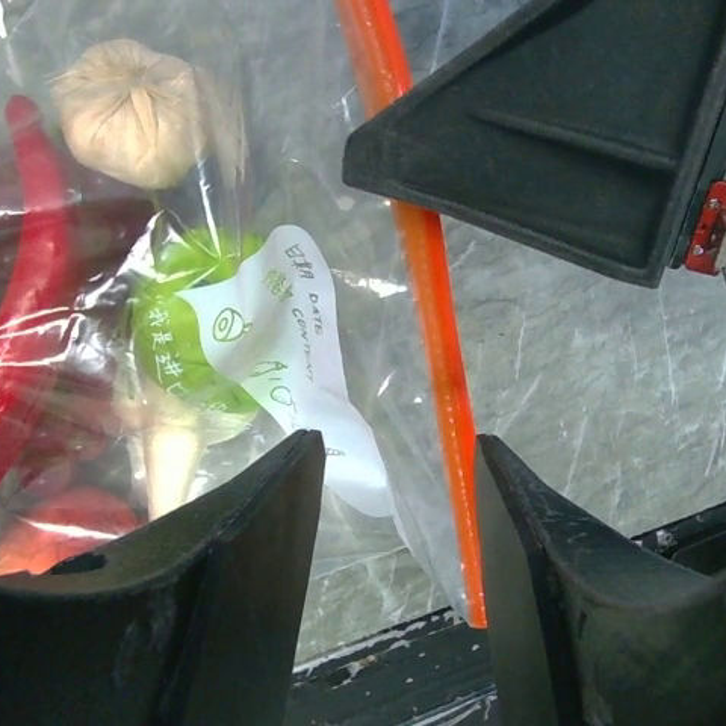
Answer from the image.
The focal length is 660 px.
Q1. Would the right arm have the shorter reach to the pale garlic bulb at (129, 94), if arms stood at the photo's left and right edges?
A1. No

Q2. Would a rule saying the gripper must be to the left of the pale garlic bulb, in the camera's view, be satisfied?
A2. No

